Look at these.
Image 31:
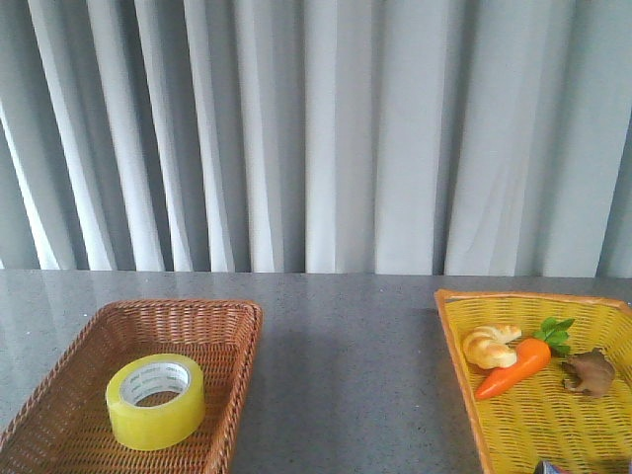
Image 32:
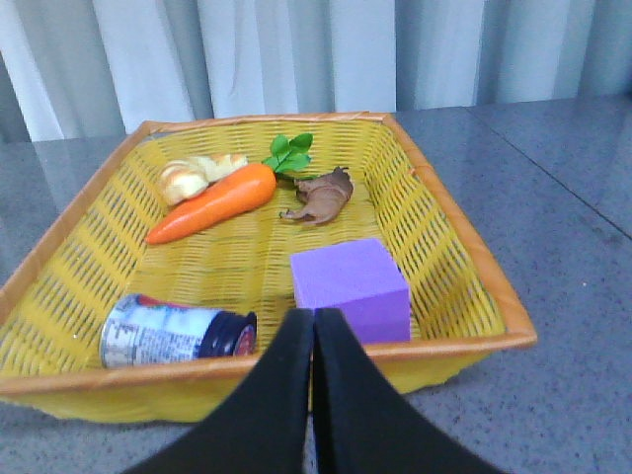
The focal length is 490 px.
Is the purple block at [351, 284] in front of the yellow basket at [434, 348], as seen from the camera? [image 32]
no
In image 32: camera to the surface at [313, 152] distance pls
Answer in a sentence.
The surface at [313, 152] is at a depth of 55.2 cm.
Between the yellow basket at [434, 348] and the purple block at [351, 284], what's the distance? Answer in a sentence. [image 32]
The yellow basket at [434, 348] and the purple block at [351, 284] sit about 6.7 cm from each other.
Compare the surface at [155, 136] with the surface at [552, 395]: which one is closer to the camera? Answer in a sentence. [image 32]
Of the surface at [155, 136] and the surface at [552, 395], the one in front from the camera's view is the surface at [552, 395].
